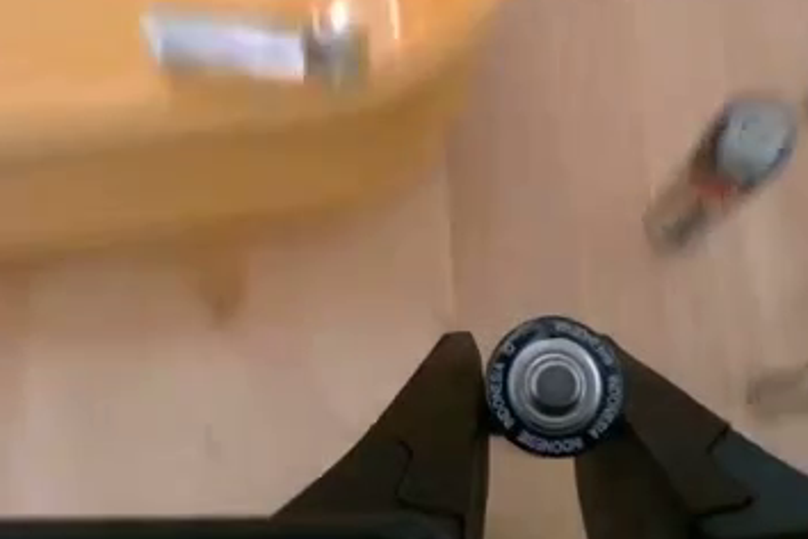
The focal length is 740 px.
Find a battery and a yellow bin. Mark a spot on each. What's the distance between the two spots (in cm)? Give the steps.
Battery: pixel (749, 140), depth ≈ 12.6 cm
Yellow bin: pixel (110, 28), depth ≈ 17.9 cm
Gap in the image plane ≈ 14.0 cm
Depth gap = 17.9 − 12.6 = 5.3 cm
Straight-line distance = √(gap in the image plane² + depth gap²) = √(14.0² + 5.3²) = 15.0 cm
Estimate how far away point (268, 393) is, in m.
0.16
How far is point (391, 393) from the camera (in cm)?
15.9
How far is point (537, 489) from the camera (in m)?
0.15
